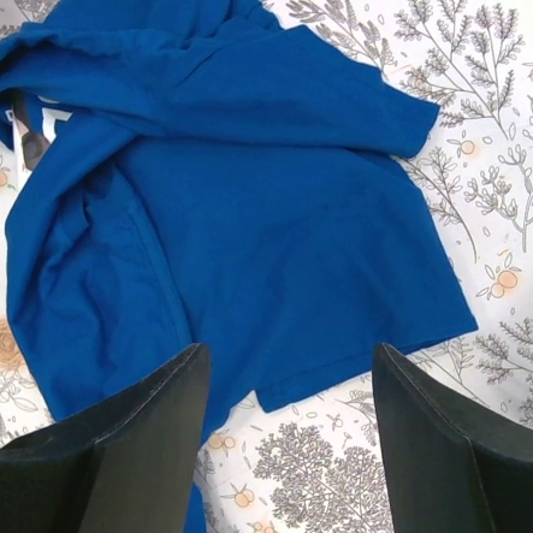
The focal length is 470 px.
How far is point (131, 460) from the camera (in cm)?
7.9
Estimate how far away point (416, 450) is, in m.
0.09
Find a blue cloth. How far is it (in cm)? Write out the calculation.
Position in the image: (219, 201)
Endpoints: (8, 242), (401, 168)
Span in the image = √((401 − 8)² + (242 − 168)²) = 400 px
Physical span ≈ 26.3 cm
Distance from the camera = focal length × physical span ÷ span in the image = 470 × 26.3 ÷ 400 = 30.9 cm
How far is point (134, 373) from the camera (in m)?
0.34
